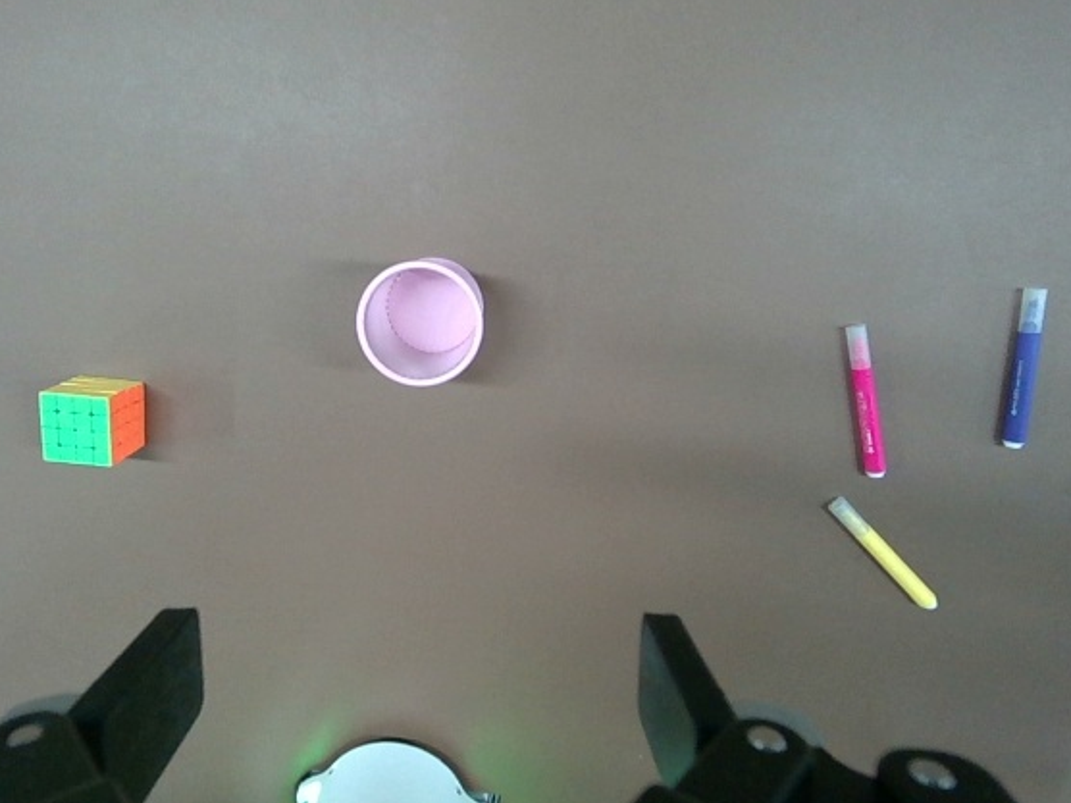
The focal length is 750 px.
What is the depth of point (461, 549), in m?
0.669
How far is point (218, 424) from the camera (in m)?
0.658
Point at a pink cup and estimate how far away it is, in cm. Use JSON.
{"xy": [420, 310], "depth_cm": 61.7}
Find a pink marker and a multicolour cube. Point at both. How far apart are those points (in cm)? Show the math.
Pink marker: at (858, 336), depth ≈ 60.1 cm
Multicolour cube: at (91, 416), depth ≈ 60.1 cm
Offset in the image plane ≈ 62.4 cm
Depth offset = 60.1 - 60.1 = 0.0 cm
Straight-line distance = √(offset in the image plane² + depth offset²) = √(62.4² + 0.0²) = 62.4 cm
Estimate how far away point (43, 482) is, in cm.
68.2
